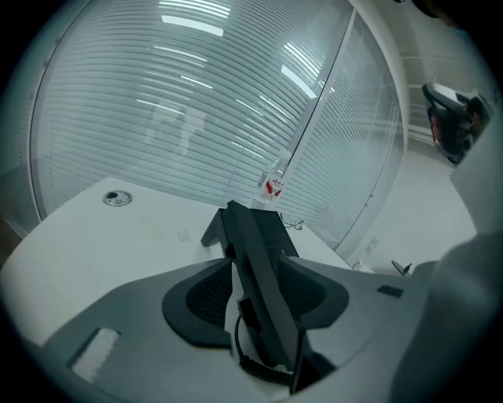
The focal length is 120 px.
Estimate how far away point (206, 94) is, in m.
0.237
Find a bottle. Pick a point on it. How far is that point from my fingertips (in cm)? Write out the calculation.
Where the fingertips would meet: pixel (260, 255), depth: about 11.0 cm
Bottle: pixel (269, 186), depth: about 28.2 cm
Forward = object depth - fingertip depth = 28.2 - 11.0 = 17.2 cm
Right of the fingertips: about 3.4 cm
Down from the fingertips: about -8.8 cm
Straight-line distance = sqrt(forward^2 + right^2 + down^2) = sqrt(17.2^2 + 3.4^2 + (-8.8)^2) = 19.6 cm
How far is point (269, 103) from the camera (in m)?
0.302
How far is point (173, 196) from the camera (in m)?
0.300
